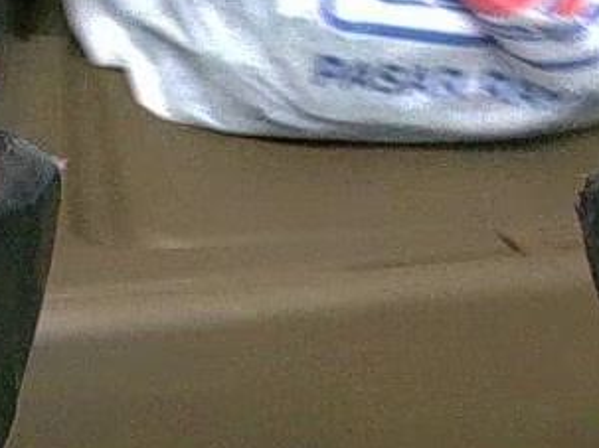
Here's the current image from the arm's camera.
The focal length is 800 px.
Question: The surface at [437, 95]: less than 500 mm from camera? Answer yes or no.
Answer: yes

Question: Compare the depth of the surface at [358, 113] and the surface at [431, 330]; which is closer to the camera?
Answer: the surface at [431, 330]

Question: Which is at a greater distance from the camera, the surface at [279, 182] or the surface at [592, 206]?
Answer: the surface at [279, 182]

